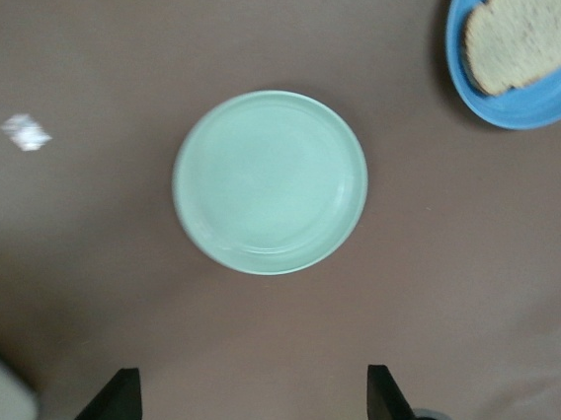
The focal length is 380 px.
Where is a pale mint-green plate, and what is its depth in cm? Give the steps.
Pixel: (271, 182)
Edges: (172, 182), (367, 182)
Size in pixels = 367 − 172 = 195 px
Physical size ≈ 20.7 cm
Depth = focal length × physical size ÷ size in pixels = 380 × 20.7 ÷ 195 = 40.3 cm
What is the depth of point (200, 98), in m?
0.379
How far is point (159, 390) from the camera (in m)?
0.520
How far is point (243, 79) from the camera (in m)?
0.378
